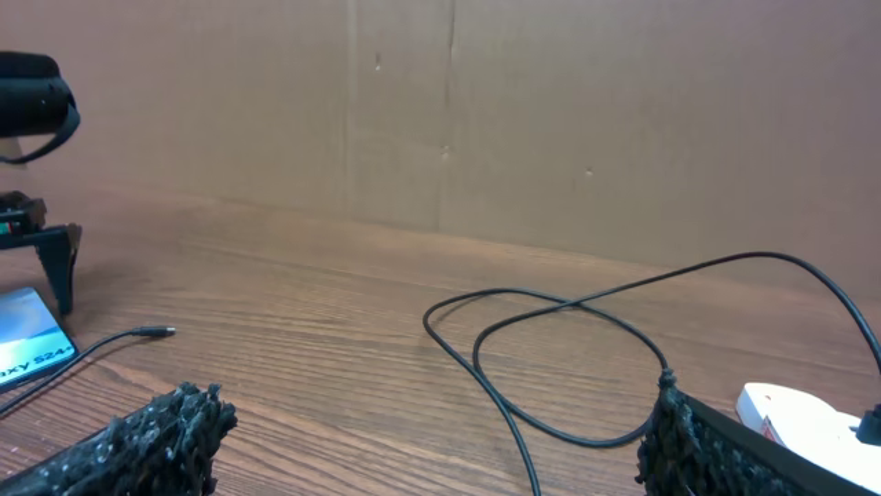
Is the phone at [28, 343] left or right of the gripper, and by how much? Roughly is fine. 35 cm to the left
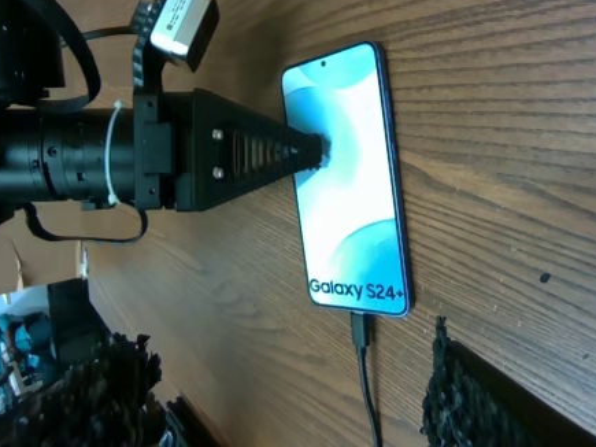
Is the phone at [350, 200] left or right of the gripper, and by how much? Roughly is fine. 3 cm to the right
